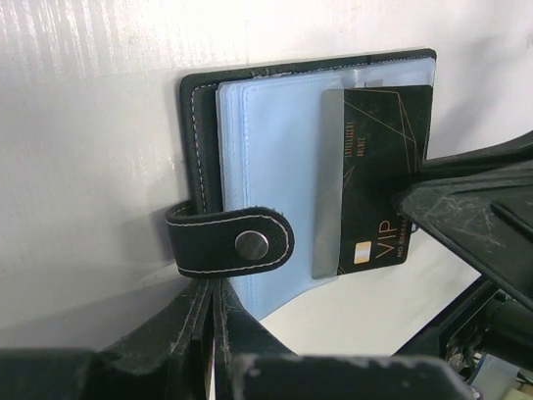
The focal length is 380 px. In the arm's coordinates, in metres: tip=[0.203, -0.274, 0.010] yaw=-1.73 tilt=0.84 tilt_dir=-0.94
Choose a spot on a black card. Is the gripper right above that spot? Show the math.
Black card: at (388, 118)
Spot straight below the gripper: (208, 277)
Gap right in the image ≈ 0.077 m
Gap up in the image ≈ 0.059 m
Image right, in the arm's axes = (cos(yaw), sin(yaw)) = (cos(-1.73), sin(-1.73)) = (-0.159, -0.987)
Image up, in the arm's axes = (-sin(yaw), cos(yaw)) = (0.987, -0.159)
Move = gap right × image right + gap up × image up = 0.077 × (-0.159, -0.987) + 0.059 × (0.987, -0.159) = (0.046, -0.085) m
New position = tip + move = (0.203, -0.274) + (0.046, -0.085) = (0.249, -0.359) m
Length of the move = √(0.046² + (-0.085)²) = 0.097 m
Lined up (within 0.02 m)? 0.097 ≥ 0.02, so no
